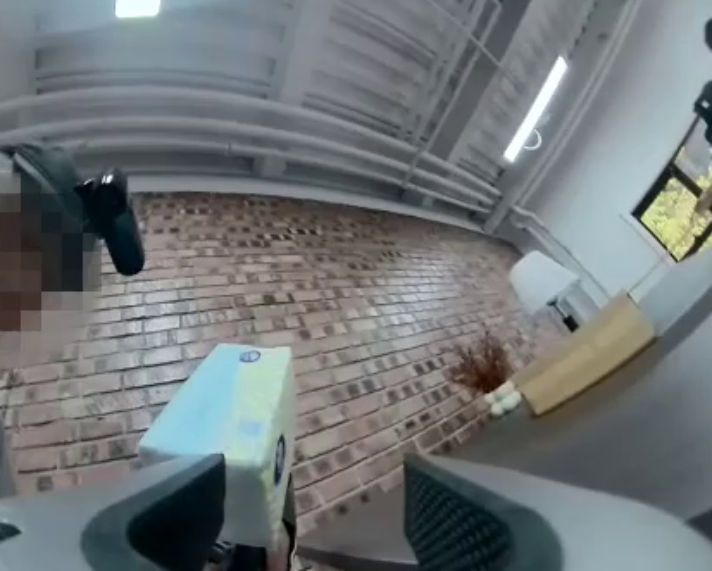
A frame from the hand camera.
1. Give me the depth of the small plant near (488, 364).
Approximately 70 cm
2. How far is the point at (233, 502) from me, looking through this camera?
Approximately 9 cm
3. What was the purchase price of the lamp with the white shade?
The photo does not reveal what the lamp cost.
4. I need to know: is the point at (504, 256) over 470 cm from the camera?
No
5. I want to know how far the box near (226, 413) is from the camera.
Approximately 12 cm
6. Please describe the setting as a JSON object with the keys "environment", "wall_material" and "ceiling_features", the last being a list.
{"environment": "indoor", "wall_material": "brick", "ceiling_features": ["exposed pipes", "lights"]}
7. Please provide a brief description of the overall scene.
The view is tilted, with the two jaws of a gripper at the bottom edge and a pale blue and yellowish box-shaped object just beyond them. Behind it is a brick wall beneath a ceiling with exposed pipes and bright lights. A lamp with a white shade, a reddish-brown plant-like item and a tan box-like object are on the right, while a person with a blurred face is partly visible on the left.
